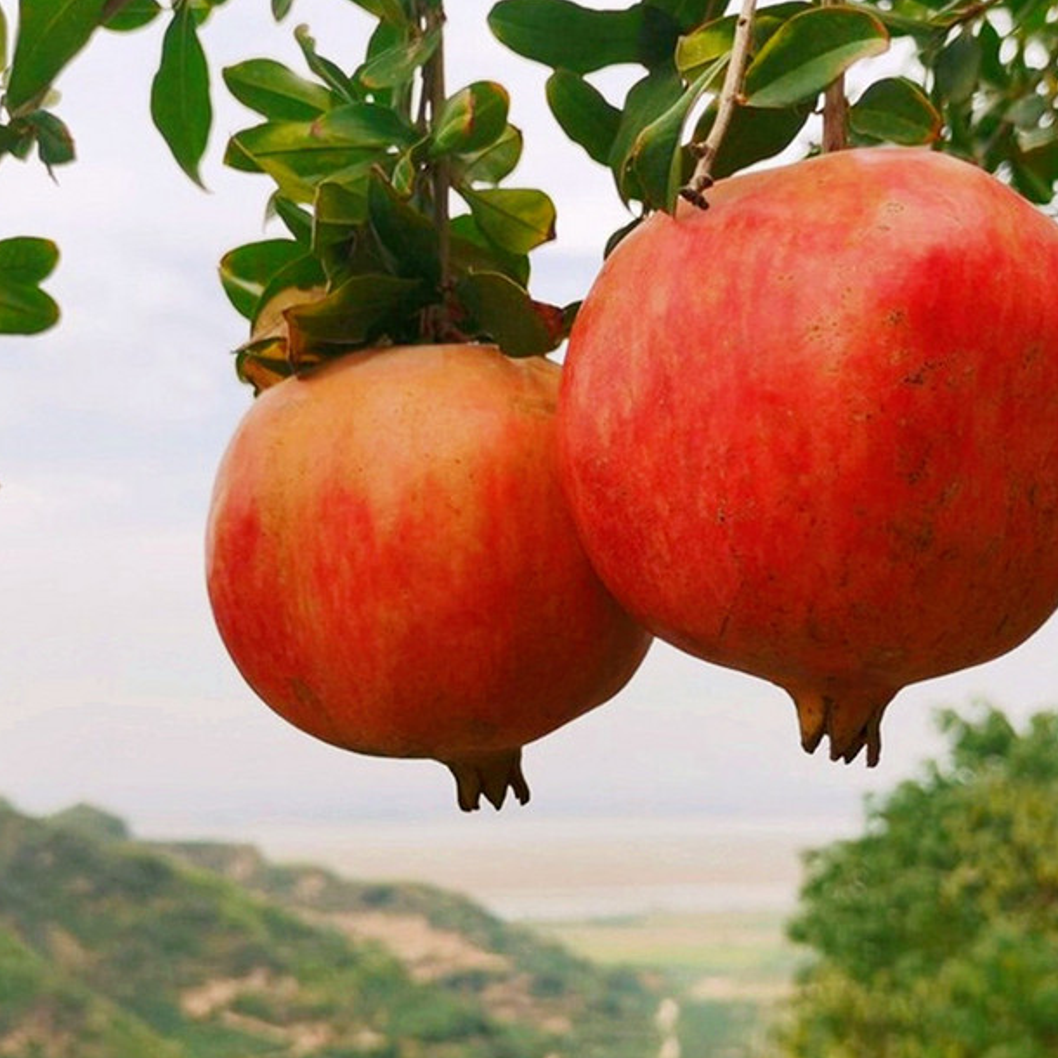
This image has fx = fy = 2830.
**Question:** From the camera, how far is the ripe pomegranate at (847, 425) (centimetres)? Leave out the unit.
**Answer:** 47.0

**Question:** between the spot at pixel (443, 169) and the spot at pixel (907, 229) which is further from camera
**Answer:** spot at pixel (443, 169)

**Question:** does the spot at pixel (998, 285) sit closer to the lens than the green leaf at (581, 33) does
Answer yes or no.
**Answer:** yes

